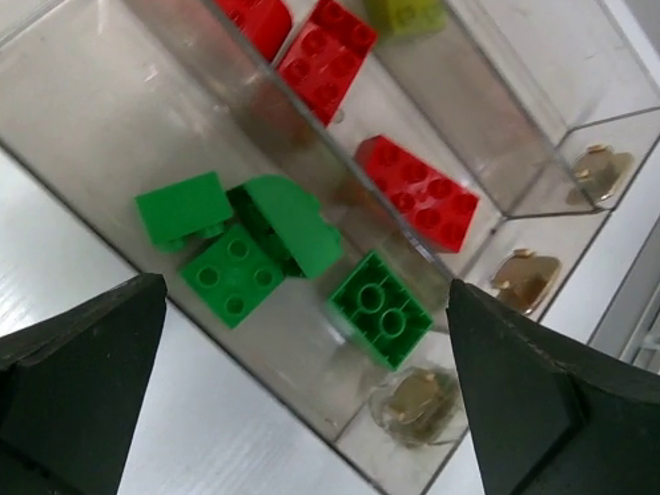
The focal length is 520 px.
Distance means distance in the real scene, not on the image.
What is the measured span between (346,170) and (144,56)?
4.01 inches

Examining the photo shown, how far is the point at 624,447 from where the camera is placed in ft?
0.203

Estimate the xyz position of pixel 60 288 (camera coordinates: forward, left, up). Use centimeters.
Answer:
(20.4, 10.6, -1.6)

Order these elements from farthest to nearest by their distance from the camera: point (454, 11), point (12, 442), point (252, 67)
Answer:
point (454, 11), point (252, 67), point (12, 442)

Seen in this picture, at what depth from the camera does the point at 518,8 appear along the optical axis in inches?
11.24

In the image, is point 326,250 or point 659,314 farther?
point 659,314

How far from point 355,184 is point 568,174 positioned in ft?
0.361

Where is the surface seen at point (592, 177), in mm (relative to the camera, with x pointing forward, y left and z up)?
(270, -136, 36)

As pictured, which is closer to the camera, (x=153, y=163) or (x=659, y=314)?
(x=153, y=163)

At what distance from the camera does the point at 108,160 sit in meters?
0.211

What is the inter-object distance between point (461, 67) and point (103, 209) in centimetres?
16.4

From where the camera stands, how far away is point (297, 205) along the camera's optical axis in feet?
0.690

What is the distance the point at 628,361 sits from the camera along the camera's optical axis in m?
0.363

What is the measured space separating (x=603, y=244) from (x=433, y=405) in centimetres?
18.0

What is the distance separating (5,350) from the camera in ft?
0.294

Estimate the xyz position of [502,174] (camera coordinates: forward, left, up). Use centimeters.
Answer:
(27.3, -9.0, 3.8)

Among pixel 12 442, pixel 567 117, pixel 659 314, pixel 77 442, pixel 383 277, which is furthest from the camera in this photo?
pixel 659 314

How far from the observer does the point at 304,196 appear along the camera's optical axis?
8.36 inches

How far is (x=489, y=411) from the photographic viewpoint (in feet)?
0.369

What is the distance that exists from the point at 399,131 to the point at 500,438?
0.625 feet

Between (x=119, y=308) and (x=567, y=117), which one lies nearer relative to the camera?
(x=119, y=308)

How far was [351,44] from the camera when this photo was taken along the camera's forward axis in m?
0.233

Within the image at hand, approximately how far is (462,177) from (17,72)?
21.4 centimetres
